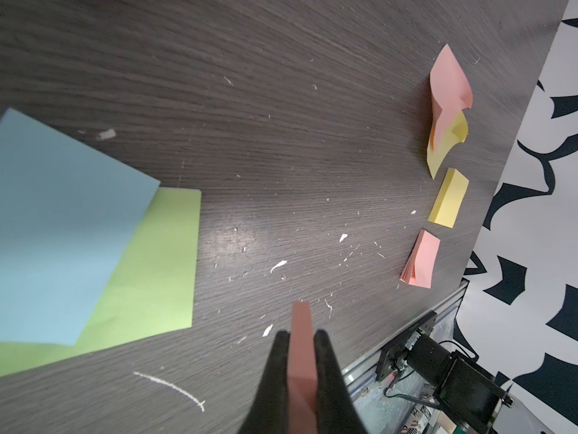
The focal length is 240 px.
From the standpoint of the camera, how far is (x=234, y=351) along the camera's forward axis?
0.20 metres

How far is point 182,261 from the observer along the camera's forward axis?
0.14 metres

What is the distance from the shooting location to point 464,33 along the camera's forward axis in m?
0.25

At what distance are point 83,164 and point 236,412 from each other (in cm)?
22.6

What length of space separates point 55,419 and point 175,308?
0.253 ft

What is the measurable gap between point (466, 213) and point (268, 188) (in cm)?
45.6

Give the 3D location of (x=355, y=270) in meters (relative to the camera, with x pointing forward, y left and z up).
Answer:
(0.270, -0.075, -0.055)

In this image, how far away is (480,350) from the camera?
0.65 metres

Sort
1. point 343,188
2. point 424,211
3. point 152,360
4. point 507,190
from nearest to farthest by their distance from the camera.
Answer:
point 152,360, point 343,188, point 424,211, point 507,190

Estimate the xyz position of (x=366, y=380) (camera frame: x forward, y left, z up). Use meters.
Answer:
(0.405, -0.129, -0.253)

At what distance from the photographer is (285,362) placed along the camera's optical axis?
0.252 feet

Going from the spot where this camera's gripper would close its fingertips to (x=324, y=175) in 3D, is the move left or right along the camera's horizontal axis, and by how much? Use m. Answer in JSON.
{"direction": "right", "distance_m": 0.026}

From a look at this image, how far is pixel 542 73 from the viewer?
0.51 meters

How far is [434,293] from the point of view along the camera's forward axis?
1.622 ft

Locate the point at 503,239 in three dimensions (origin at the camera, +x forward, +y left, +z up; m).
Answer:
(0.591, -0.539, -0.052)

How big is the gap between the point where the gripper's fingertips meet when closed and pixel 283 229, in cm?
9.6

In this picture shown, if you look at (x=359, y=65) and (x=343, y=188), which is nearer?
(x=359, y=65)

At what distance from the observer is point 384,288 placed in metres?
0.34

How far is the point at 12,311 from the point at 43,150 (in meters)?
0.06

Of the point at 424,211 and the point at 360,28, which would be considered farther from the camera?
the point at 424,211

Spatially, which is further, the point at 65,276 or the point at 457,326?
the point at 457,326

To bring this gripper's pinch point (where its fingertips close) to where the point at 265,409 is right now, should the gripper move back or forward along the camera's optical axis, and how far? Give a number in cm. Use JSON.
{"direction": "back", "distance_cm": 3.5}

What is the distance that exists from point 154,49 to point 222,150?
50mm

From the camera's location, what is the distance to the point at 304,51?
0.14 meters

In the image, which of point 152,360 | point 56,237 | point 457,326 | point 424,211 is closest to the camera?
point 56,237

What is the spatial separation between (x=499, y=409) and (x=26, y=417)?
0.49 meters

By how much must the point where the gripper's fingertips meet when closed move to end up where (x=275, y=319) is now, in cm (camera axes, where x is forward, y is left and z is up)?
(11.8, 1.5, -3.6)
